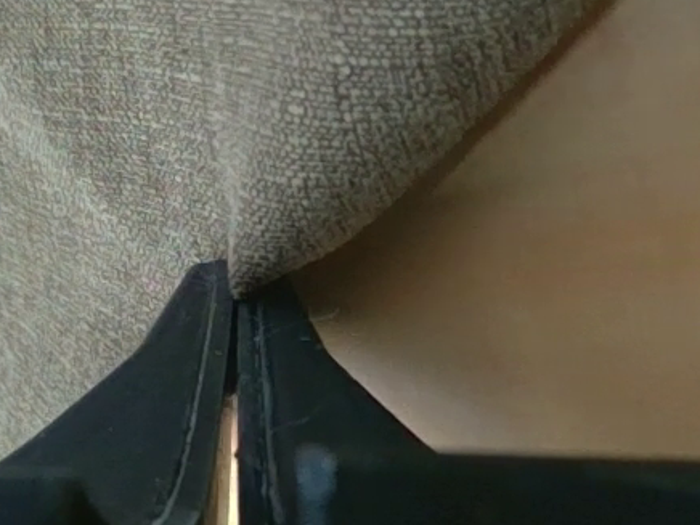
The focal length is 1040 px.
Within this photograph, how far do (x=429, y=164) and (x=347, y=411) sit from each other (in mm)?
38

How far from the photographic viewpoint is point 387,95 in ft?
0.39

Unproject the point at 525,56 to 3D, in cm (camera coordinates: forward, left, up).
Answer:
(10.8, -1.8, 2.1)

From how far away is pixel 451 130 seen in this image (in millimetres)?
118

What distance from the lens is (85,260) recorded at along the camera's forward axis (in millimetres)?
183

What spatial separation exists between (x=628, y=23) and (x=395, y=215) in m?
0.04

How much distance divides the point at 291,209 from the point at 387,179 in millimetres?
16

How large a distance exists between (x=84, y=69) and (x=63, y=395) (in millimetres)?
76

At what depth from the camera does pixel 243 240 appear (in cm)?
14.5

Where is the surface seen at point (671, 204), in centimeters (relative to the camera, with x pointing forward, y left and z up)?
(10.5, -3.1, 0.6)

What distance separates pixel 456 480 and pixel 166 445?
53 mm

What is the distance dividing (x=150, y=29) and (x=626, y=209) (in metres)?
0.07

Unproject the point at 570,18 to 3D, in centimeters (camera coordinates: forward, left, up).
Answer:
(10.3, -2.1, 2.4)

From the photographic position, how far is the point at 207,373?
0.10 meters

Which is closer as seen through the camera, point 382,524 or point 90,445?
point 382,524

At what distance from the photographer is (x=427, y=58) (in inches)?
4.47

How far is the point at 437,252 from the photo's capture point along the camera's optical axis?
12.8 cm

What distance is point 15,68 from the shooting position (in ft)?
0.57

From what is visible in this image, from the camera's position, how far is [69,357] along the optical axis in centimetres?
20.0

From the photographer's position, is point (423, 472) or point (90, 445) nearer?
point (423, 472)
